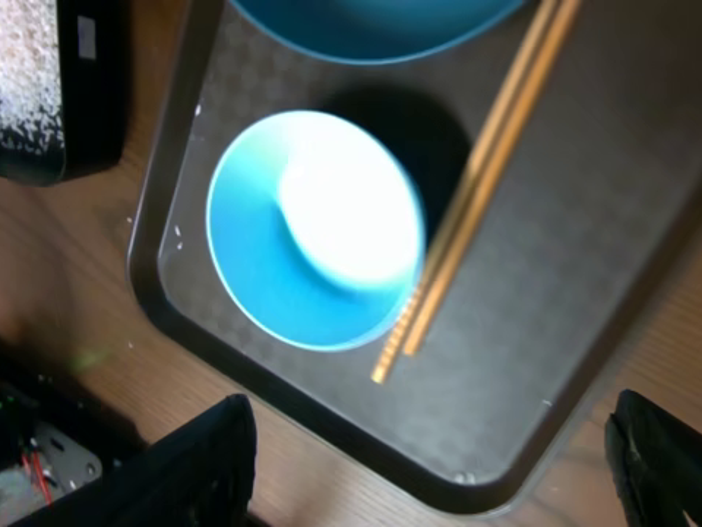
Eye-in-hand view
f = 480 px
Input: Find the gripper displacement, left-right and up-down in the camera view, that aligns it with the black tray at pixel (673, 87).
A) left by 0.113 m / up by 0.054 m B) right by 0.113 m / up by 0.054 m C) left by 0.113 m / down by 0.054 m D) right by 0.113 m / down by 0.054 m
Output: B
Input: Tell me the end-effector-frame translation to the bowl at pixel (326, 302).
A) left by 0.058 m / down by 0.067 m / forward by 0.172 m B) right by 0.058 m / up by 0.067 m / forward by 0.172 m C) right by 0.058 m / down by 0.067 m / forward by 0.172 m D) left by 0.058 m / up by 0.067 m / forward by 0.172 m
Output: A
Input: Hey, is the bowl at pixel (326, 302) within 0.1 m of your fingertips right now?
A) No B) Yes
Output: A
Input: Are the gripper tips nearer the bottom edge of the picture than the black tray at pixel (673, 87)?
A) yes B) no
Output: A
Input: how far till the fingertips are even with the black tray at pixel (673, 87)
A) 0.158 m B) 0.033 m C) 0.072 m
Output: A
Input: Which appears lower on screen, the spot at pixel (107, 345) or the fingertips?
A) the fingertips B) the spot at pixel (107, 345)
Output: A
